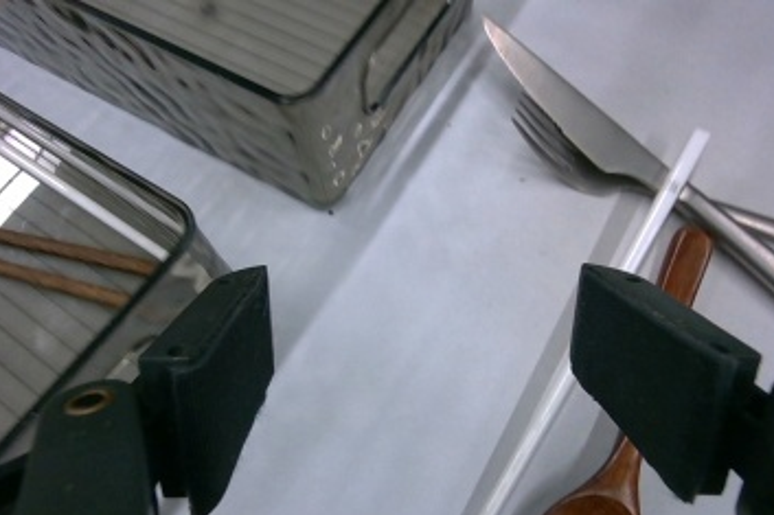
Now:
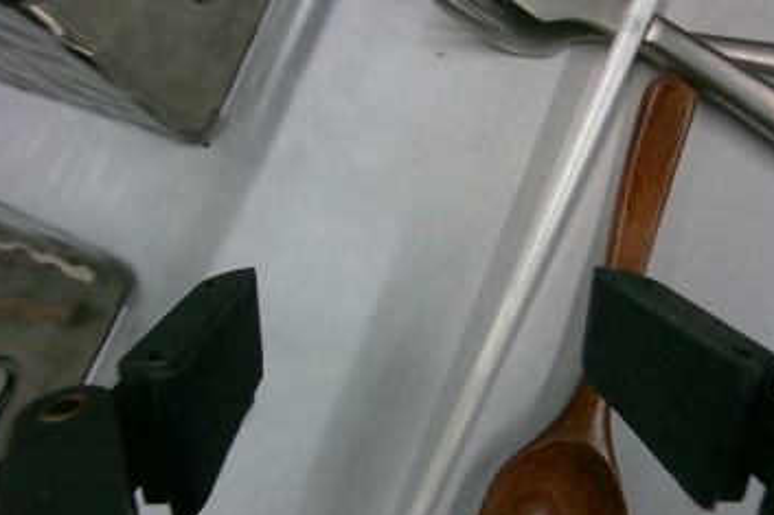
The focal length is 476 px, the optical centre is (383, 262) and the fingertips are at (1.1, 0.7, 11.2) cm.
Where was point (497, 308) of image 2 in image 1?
[550, 379]
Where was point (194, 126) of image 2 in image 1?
[329, 197]
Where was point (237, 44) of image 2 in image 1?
[370, 144]
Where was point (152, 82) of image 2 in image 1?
[324, 162]
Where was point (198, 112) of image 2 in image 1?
[336, 188]
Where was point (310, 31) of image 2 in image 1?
[424, 144]
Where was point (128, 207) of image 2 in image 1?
[257, 249]
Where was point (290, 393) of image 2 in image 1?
[369, 425]
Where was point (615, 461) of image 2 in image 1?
out of view
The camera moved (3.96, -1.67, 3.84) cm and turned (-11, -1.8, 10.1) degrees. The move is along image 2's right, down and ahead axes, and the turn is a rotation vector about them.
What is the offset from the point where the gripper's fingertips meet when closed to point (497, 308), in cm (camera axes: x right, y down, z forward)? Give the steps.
Same point in image 1: (550, 379)
Lens distortion: small
Without the rotation = (550, 379) rotated by (11, 1.8, -10.1) degrees = (573, 255)
Parallax in x = 573 - 497 = 76 px
Pixels from centre = 573 - 383 = 190 px
Depth = (focal length × move right - pixels from centre × move ahead) / parallax = (476 × 3.96 - 190 × 3.84) / 76 = (1884.96 - 729.6) / 76 = 1155.36 / 76 = 15.2 cm
Right of the camera = (x - centre x) × depth / focal length = (497 - 383) × 15.2 / 476 = 3.6 cm
Down from the camera = (y - centre y) × depth / focal length = (308 - 262) × 15.2 / 476 = 1.5 cm
Offset = (right, down, depth) - fingertips = (3.6, 1.5, 15.2) - (1.1, 0.7, 11.2) = (2.5, 0.8, 4.0) cm
Would the fingertips close on that exact spot? no
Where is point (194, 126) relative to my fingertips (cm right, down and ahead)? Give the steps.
Same point in image 1: (329, 197)
Lens distortion: small
Without the rotation = (329, 197) rotated by (11, 1.8, -10.1) degrees = (323, 111)
Parallax in x = 323 - 194 = 129 px
Pixels from centre = 323 - 383 = -60 px
Depth = (focal length × move right - pixels from centre × move ahead) / parallax = (476 × 3.96 - (-60) × 3.84) / 129 = (1884.96 - (-230.4)) / 129 = 2115.36 / 129 = 16.4 cm
Right of the camera = (x - centre x) × depth / focal length = (194 - 383) × 16.4 / 476 = -6.5 cm
Down from the camera = (y - centre y) × depth / focal length = (126 - 262) × 16.4 / 476 = -4.7 cm
Offset = (right, down, depth) - fingertips = (-6.5, -4.7, 16.4) - (1.1, 0.7, 11.2) = (-7.6, -5.4, 5.2) cm
Would the fingertips close on that exact spot? no
